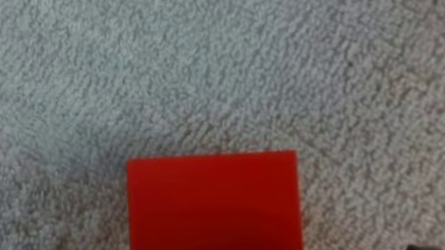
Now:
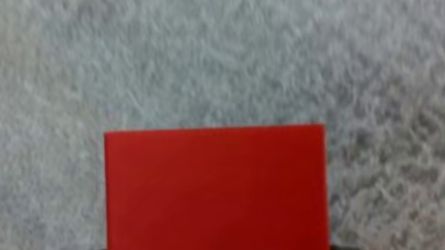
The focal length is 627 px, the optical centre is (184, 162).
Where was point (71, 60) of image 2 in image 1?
out of view
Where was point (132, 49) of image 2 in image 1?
out of view
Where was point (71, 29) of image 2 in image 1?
out of view
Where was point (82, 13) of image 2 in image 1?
out of view
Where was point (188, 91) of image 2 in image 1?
out of view
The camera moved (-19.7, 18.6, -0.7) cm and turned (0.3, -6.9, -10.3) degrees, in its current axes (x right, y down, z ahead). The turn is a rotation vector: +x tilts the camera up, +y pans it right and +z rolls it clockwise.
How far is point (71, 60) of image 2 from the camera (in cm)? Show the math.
In image 1: out of view, so can't triangulate
Depth ≈ 20.3 cm
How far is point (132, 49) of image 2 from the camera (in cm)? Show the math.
In image 1: out of view, so can't triangulate
Depth ≈ 20.1 cm
